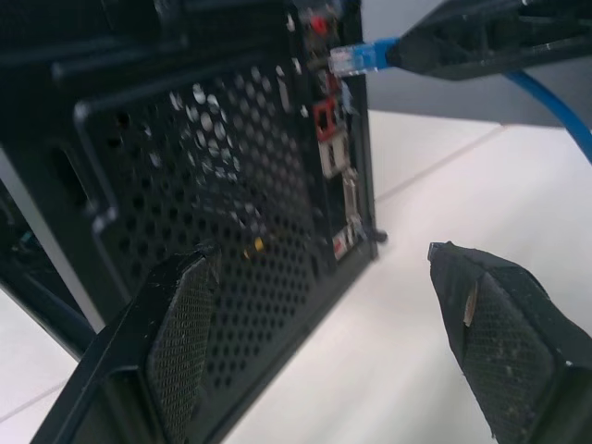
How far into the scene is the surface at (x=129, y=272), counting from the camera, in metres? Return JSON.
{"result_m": 0.124}
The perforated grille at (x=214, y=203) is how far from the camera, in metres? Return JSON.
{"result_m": 0.148}
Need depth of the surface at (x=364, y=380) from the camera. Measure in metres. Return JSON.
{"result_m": 0.200}
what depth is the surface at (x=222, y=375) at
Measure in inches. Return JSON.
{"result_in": 6.7}
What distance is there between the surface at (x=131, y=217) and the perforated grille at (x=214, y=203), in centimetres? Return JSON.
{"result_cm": 3.5}
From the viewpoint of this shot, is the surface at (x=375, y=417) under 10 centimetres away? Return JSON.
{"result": false}
